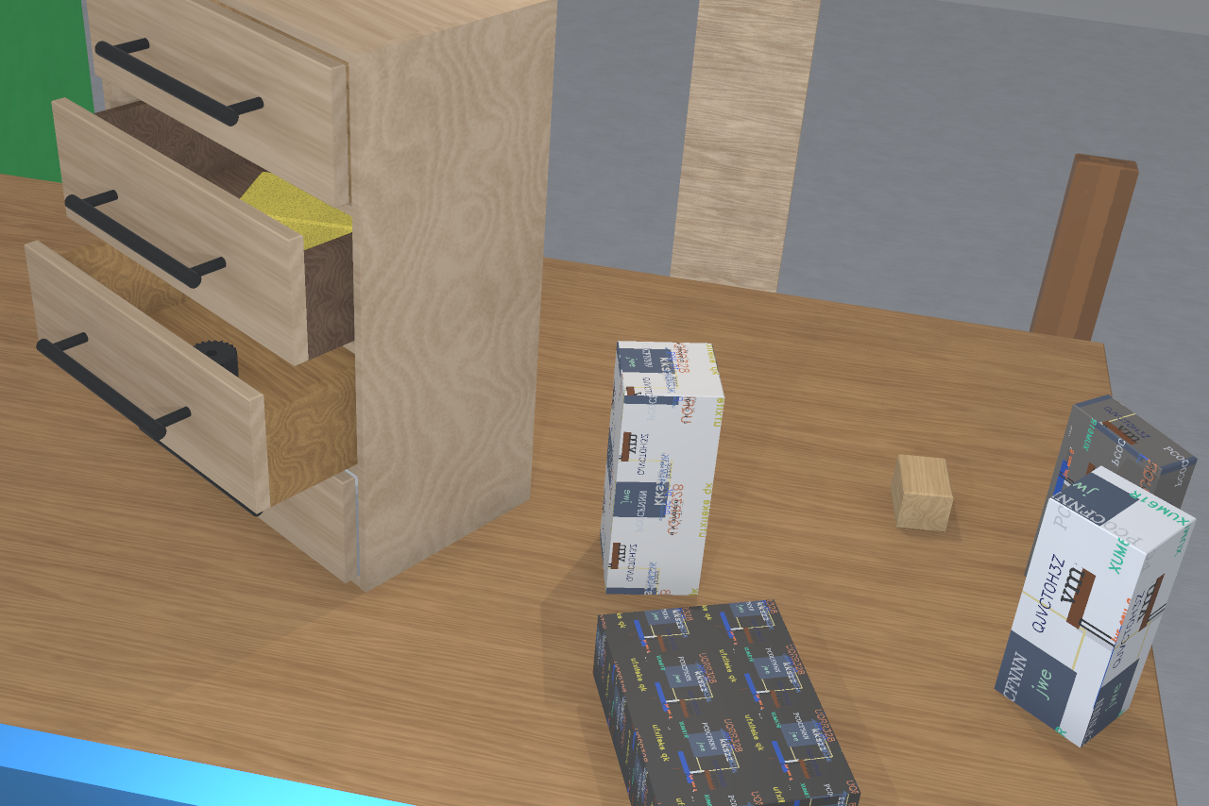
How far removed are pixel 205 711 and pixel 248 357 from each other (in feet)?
1.003

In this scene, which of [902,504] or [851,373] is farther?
[851,373]

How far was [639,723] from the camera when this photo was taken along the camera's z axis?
40.73 inches

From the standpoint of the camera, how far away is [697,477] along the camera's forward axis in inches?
46.09

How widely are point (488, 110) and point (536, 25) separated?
0.225 feet

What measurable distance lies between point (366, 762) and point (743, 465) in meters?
0.473

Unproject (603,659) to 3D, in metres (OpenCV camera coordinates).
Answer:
(-0.001, 0.184, 1.114)

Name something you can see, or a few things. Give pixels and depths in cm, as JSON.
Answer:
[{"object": "box", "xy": [659, 466], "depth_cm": 116.3}]

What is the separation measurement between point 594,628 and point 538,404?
31.0 cm

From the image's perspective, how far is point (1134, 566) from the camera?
3.397 ft

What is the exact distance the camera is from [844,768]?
1014 millimetres

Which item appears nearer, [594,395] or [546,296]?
[594,395]

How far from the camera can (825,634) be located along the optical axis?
3.968ft

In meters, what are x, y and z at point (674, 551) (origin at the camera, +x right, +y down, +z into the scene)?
(0.055, 0.116, 1.210)

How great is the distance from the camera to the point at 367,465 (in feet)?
3.766

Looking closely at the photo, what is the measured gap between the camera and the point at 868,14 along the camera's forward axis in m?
5.205

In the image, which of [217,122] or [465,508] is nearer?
[217,122]

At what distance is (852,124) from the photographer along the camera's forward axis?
4.419 meters
